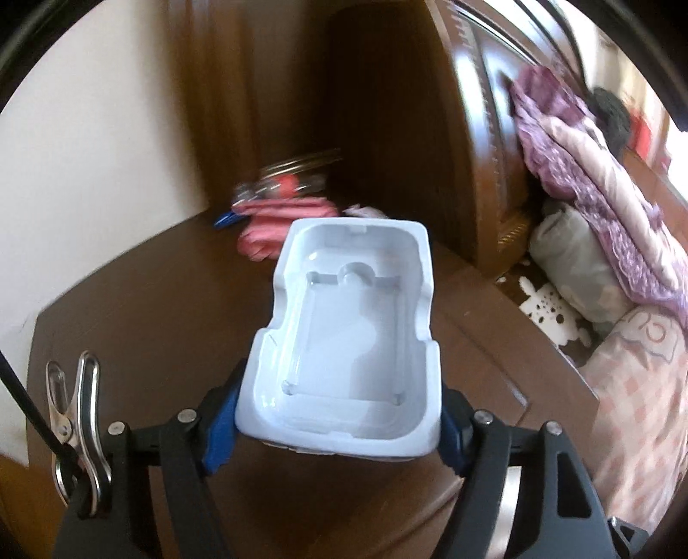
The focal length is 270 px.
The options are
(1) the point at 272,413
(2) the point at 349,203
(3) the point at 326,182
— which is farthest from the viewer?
(3) the point at 326,182

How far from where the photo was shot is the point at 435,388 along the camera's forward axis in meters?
0.08

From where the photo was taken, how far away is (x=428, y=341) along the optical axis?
0.313 feet

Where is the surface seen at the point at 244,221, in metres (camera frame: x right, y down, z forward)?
(-0.088, -0.072, 0.246)

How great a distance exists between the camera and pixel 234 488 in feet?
0.33

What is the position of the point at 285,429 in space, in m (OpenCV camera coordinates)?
(-0.016, 0.045, 0.079)

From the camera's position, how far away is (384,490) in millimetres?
103

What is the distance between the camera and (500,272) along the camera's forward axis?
24.2cm

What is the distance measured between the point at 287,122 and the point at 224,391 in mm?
257

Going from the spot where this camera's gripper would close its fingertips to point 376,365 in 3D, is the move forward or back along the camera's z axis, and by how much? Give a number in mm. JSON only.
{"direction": "back", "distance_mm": 23}

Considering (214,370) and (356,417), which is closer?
(356,417)

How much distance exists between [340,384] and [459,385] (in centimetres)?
8.1

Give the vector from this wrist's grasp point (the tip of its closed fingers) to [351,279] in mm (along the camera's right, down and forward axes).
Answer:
(9, -42, 4)

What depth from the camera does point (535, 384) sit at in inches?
5.21

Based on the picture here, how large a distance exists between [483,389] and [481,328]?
0.05 m

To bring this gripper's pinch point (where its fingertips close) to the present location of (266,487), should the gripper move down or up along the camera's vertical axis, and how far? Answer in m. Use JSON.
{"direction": "down", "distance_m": 0.063}

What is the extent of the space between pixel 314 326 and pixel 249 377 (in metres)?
0.04

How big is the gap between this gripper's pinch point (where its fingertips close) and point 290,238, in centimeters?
6.7

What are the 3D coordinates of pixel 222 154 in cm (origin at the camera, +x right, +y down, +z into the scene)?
(-10.3, -13.0, 20.6)

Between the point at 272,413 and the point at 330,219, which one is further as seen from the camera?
the point at 330,219

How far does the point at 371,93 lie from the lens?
20.5cm

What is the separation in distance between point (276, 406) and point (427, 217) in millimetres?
212

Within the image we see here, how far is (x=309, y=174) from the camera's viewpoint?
27.2 cm

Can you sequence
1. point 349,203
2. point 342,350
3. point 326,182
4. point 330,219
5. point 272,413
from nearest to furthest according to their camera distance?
point 272,413
point 342,350
point 330,219
point 349,203
point 326,182

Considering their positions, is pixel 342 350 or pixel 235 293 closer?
pixel 342 350

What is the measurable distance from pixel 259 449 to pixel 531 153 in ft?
1.19

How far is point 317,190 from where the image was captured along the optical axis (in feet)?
0.90
